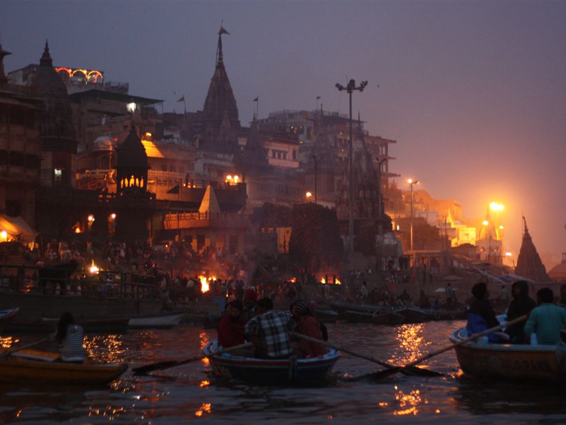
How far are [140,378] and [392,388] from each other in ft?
15.5

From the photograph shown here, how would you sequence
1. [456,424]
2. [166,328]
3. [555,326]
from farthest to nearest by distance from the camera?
1. [166,328]
2. [555,326]
3. [456,424]

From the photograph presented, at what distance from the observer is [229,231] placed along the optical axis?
203 feet

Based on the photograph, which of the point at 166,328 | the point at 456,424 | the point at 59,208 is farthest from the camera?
the point at 59,208

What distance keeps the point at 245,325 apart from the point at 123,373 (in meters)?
3.10

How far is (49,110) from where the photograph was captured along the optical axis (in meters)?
67.9

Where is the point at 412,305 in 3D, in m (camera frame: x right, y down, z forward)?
(6.66, 4.77, 48.32)

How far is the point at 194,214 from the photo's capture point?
201ft

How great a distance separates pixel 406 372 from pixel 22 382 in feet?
22.0

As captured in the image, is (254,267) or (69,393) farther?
(254,267)

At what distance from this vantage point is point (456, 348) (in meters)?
16.4

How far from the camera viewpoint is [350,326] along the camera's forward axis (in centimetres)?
3893

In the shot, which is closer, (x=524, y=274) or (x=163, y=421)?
(x=163, y=421)

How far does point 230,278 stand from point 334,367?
34867mm

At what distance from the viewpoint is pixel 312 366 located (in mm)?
15201

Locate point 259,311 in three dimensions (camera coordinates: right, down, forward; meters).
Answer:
(-0.41, 1.73, 16.39)

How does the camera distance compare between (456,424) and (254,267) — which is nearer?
(456,424)

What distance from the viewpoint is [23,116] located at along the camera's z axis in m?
50.6

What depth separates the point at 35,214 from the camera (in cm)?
5330

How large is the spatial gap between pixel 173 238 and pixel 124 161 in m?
6.56

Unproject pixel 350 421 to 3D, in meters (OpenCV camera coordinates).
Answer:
(0.86, 2.69, 12.07)

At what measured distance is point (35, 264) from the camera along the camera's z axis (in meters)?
38.4

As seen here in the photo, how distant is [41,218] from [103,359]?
34.3 m
